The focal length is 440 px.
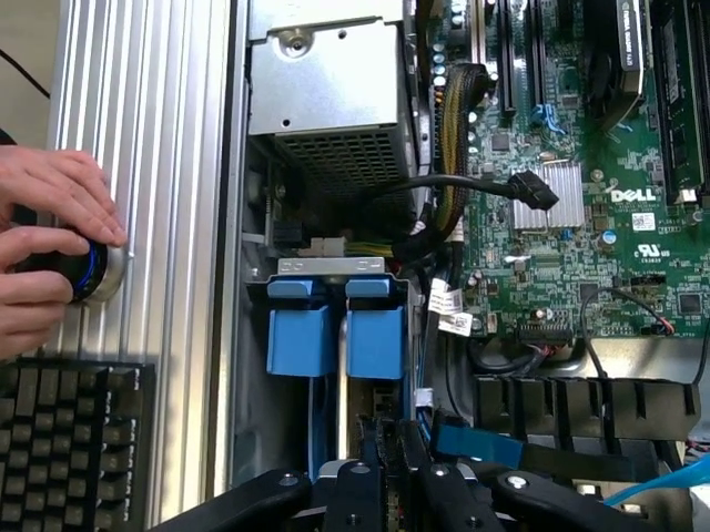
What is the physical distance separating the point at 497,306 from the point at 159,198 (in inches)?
11.69

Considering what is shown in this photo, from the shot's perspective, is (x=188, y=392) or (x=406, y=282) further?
(x=188, y=392)

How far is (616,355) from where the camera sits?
11.48 inches

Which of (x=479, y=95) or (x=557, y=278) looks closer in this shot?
(x=479, y=95)

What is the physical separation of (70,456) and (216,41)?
1.202 feet

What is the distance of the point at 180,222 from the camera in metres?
0.377

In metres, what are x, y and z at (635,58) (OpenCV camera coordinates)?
(0.150, -0.114, 0.230)

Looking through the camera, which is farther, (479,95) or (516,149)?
(516,149)

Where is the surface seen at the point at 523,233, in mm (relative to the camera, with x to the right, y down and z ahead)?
(115, -26, 298)

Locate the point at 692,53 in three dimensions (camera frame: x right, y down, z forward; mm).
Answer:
(213, -137, 272)

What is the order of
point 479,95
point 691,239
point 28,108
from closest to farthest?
point 479,95 → point 691,239 → point 28,108

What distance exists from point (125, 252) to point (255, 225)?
0.240 m

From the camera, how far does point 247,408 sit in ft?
0.615

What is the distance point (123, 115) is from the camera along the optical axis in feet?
1.322

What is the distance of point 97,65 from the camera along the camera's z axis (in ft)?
1.363

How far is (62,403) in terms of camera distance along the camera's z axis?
0.331m

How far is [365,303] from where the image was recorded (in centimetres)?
17.4

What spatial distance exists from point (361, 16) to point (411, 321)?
127 millimetres

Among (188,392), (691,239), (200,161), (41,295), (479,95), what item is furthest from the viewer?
(200,161)

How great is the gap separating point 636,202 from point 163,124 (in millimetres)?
386

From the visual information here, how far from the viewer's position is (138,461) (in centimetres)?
33.4

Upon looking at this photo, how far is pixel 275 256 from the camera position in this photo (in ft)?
0.675

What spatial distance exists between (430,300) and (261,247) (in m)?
0.100
